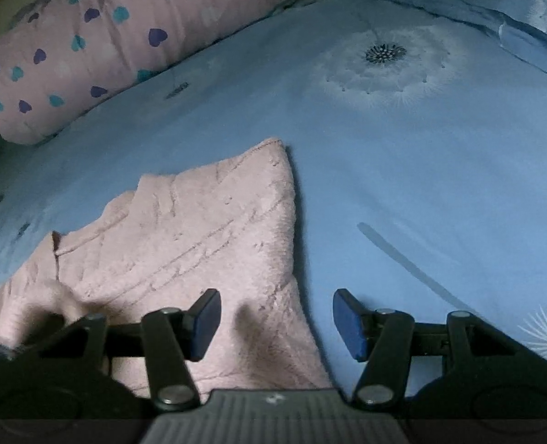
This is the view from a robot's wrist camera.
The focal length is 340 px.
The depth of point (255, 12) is 620 mm.
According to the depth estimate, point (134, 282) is 250 mm from the camera.
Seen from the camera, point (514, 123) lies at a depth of 205 mm.
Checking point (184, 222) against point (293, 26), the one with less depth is point (184, 222).
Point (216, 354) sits 176 mm from the camera.
